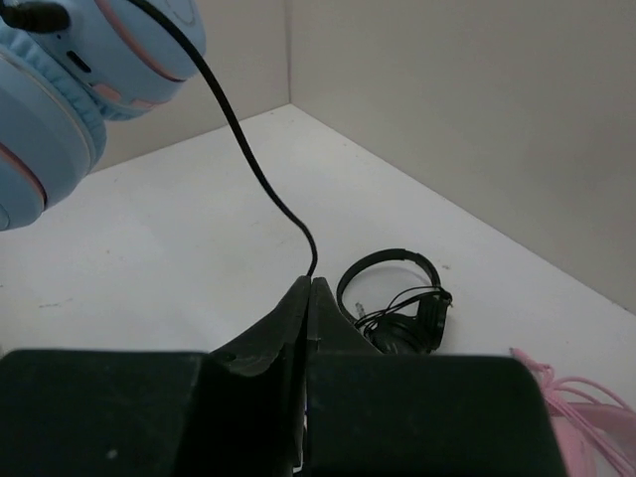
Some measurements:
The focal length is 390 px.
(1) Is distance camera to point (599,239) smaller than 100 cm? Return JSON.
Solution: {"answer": true}
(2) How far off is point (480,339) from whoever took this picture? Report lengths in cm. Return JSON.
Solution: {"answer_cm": 52.6}
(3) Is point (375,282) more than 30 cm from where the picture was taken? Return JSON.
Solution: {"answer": true}
